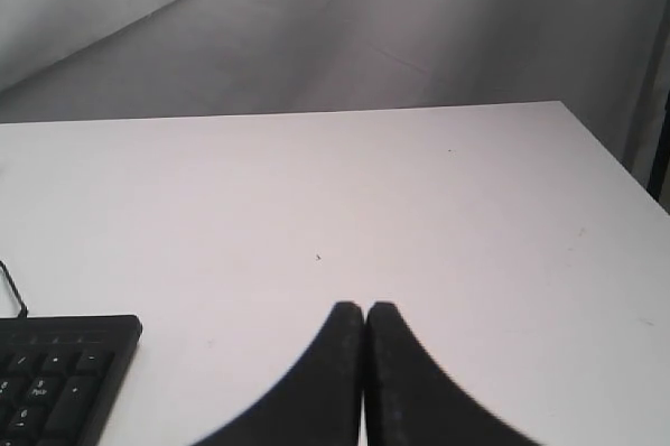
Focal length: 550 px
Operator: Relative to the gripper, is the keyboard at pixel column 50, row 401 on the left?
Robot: Yes
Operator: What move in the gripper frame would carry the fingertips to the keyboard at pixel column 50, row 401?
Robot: 6.5 inches left, 5.0 inches down, 5.9 inches forward
